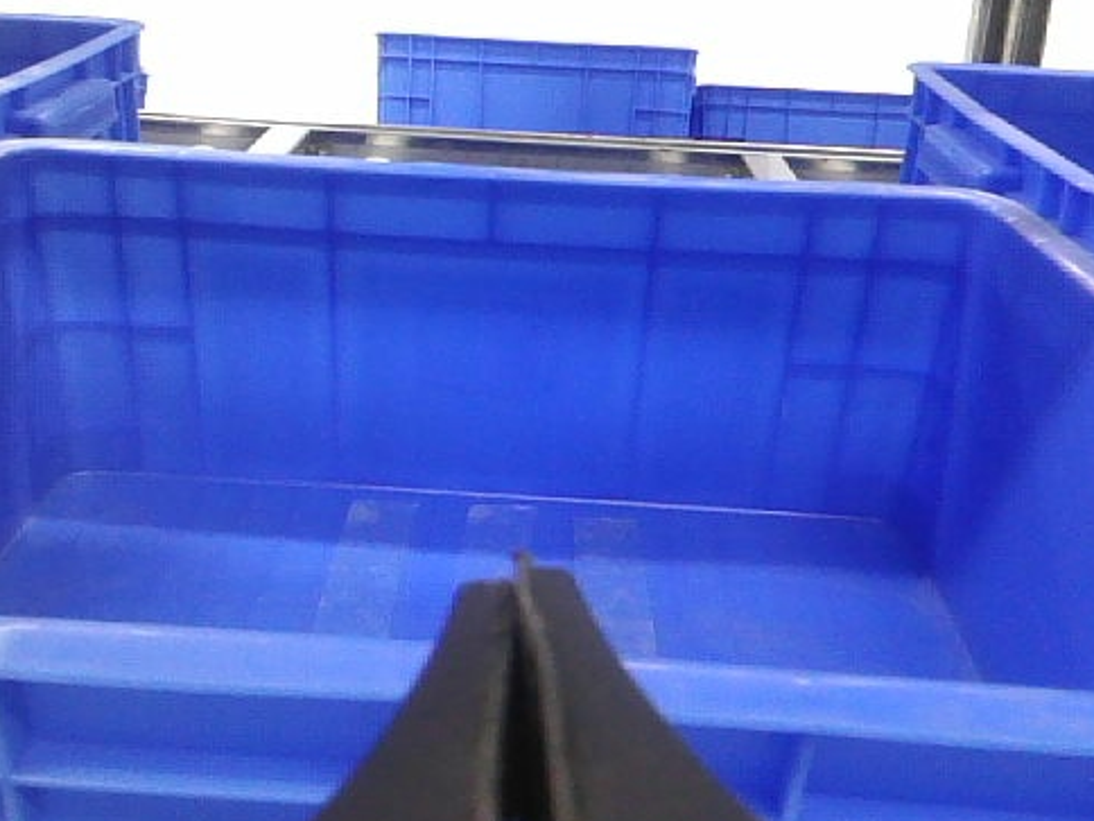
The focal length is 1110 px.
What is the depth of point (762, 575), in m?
0.482
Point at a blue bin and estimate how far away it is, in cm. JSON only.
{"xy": [439, 80], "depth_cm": 147.4}
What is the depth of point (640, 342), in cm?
49.0
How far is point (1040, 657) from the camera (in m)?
0.384
